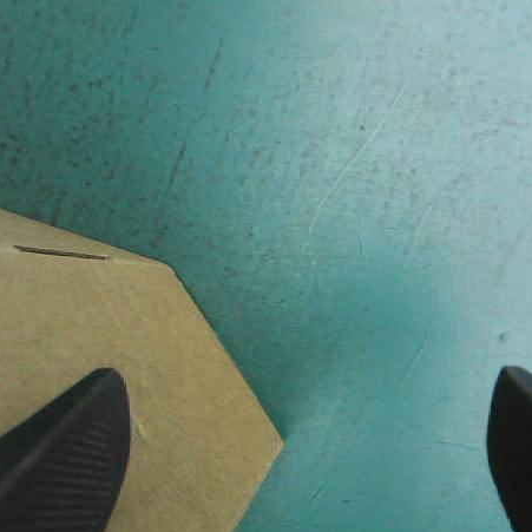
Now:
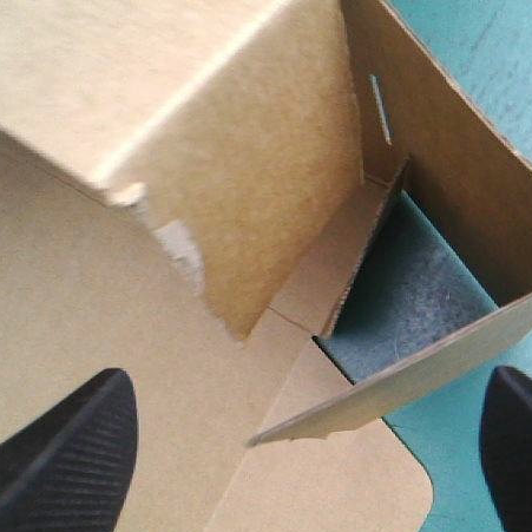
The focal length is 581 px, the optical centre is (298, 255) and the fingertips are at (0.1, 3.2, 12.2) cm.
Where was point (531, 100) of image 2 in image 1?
[279, 139]
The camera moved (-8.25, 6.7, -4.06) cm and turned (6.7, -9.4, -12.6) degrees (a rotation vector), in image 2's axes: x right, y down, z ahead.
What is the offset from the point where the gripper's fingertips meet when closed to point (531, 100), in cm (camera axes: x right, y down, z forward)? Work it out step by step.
Same point in image 1: (279, 139)
Lens distortion: small
Without the rotation = (279, 139) rotated by (-6.7, 9.4, 12.6) degrees = (392, 216)
Parallax in x = 392 - 531 = -139 px
Pixels from centre = 392 - 298 = 94 px
Depth = (focal length * move right - pixels from centre * move ahead) / parallax = (581 * (-8.25) - 94 * (-4.06)) / (-139) = (-4793.25 - (-381.64)) / (-139) = -4411.61 / (-139) = 31.7 cm
Right of the camera = (x - centre x) * depth / focal length = (531 - 298) * 31.7 / 581 = 12.7 cm
Down from the camera = (y - centre y) * depth / focal length = (100 - 255) * 31.7 / 581 = -8.5 cm
From the fingertips = (right, down, depth) - fingertips = (12.7, -8.5, 31.7) - (0.1, 3.2, 12.2) = (12.6, -11.7, 19.5) cm
Between the fingers? no
